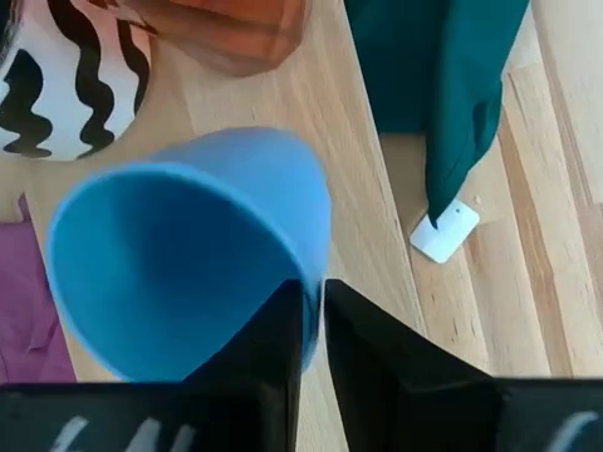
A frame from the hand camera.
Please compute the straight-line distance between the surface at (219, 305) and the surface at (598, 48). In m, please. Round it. 0.35 metres
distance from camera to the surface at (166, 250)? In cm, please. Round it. 14 centimetres
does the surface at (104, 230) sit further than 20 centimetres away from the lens No
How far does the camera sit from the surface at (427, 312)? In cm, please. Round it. 35 centimetres
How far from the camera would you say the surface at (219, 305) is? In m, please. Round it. 0.14 metres
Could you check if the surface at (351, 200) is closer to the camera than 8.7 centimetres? No
